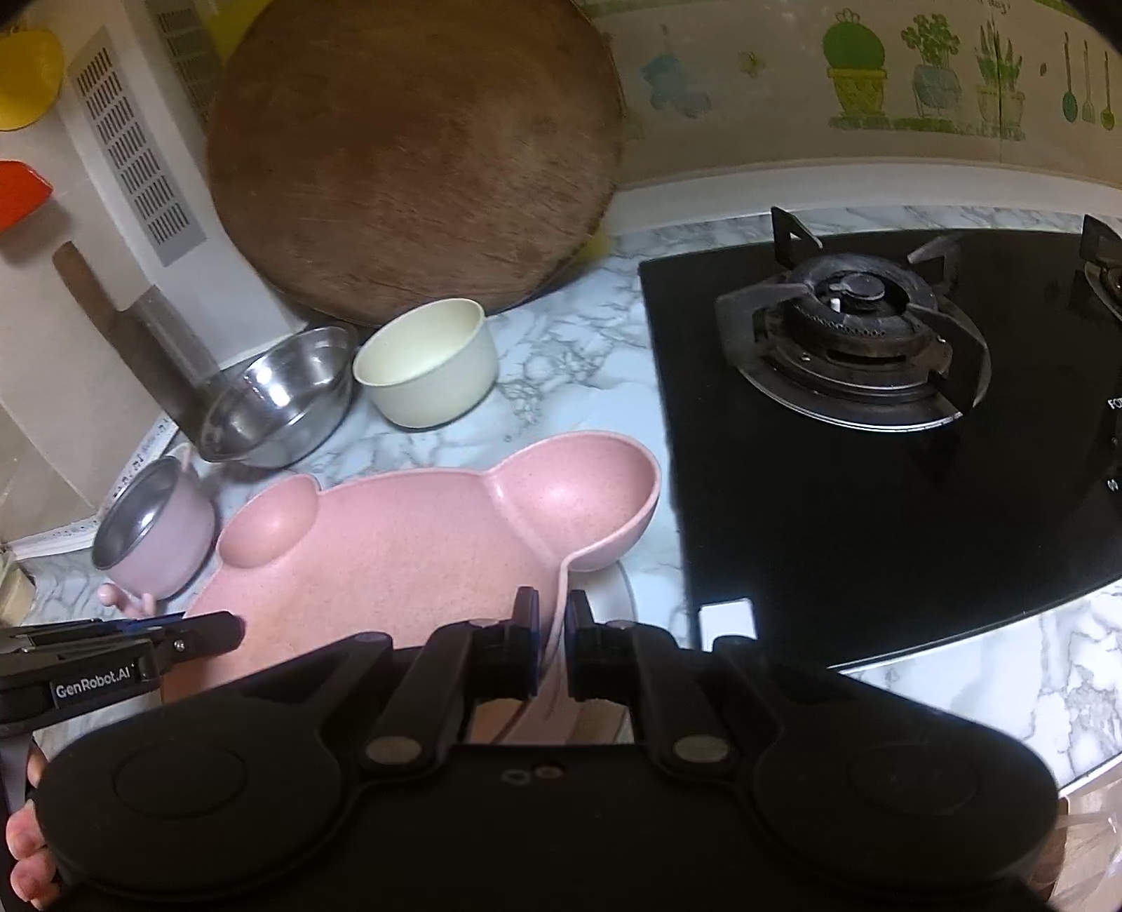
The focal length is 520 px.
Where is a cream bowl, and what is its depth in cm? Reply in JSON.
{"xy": [418, 384], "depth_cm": 35.4}
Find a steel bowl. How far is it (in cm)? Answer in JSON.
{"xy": [289, 397], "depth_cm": 48.0}
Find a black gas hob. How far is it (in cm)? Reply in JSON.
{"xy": [894, 438], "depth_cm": 25.7}
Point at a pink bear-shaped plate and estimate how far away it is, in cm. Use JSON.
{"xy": [411, 552], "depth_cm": 20.7}
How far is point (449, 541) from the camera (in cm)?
20.2
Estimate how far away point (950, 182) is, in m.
0.42
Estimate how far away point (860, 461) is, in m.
0.26
